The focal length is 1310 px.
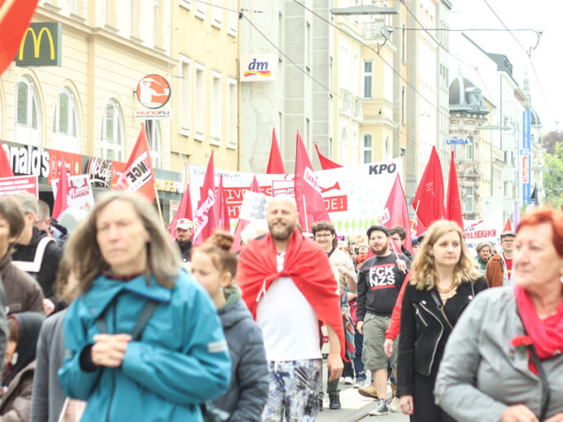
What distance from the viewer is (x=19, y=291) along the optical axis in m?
6.67

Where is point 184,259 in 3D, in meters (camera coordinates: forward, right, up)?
(14.99, -1.11, -0.56)

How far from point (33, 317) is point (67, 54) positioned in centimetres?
2310

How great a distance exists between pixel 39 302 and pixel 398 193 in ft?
52.0

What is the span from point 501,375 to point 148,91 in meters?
27.8

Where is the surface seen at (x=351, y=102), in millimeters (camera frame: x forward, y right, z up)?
(56491, 2998, 4699)

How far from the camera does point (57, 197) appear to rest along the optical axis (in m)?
19.1

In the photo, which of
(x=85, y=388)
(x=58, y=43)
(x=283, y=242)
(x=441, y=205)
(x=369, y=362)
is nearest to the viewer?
(x=85, y=388)

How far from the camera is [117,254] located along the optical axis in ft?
14.9

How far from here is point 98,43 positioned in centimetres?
3043

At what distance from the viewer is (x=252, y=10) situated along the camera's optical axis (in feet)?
140

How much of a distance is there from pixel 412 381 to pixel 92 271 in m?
3.98

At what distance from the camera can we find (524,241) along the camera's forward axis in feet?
16.5

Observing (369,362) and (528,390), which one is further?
(369,362)

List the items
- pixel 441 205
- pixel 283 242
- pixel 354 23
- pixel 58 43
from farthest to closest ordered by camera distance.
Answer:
pixel 354 23, pixel 58 43, pixel 441 205, pixel 283 242

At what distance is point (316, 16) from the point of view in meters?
49.1

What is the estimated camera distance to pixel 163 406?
457cm

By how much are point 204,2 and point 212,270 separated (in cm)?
3197

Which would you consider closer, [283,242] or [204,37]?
[283,242]

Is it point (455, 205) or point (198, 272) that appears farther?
point (455, 205)

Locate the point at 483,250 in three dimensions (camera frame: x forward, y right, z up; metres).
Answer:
(18.72, 2.87, -0.55)

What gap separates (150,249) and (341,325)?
16.4 ft

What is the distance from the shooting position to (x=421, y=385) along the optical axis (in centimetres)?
820
